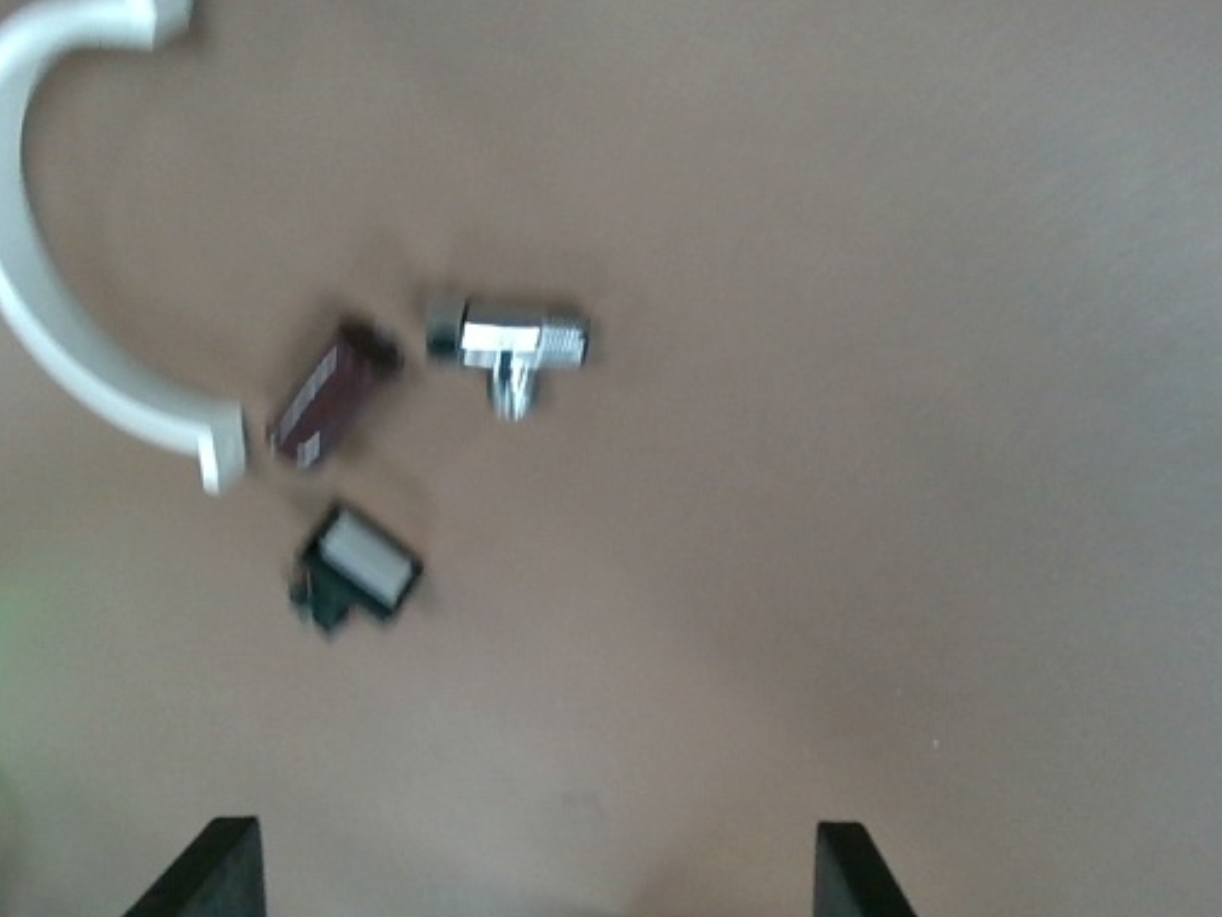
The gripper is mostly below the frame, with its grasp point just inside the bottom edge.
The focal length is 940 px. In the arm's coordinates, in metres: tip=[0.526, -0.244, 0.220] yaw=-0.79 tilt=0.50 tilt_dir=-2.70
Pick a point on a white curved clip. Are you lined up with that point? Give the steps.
White curved clip: at (136, 10)
Where the gripper would land: (671, 369)
Error right in the image ≈ -0.169 m
Error up in the image ≈ 0.124 m
Image right, in the arm's axes = (cos(yaw), sin(yaw)) = (cos(-0.79), sin(-0.79)) = (0.704, -0.710)
Image up, in the arm's axes = (-sin(yaw), cos(yaw)) = (0.710, 0.704)
Move = error right · image right + error up · image up = -0.169 · (0.704, -0.710) + 0.124 · (0.710, 0.704) = (-0.031, 0.207) m
Goal = tip + move = (0.526, -0.244) + (-0.031, 0.207) = (0.495, -0.037) m
Distance to move = √((-0.031)² + 0.207²) = 0.209 m
Lined up (within 0.02 m)? 0.209 ≥ 0.02, so no
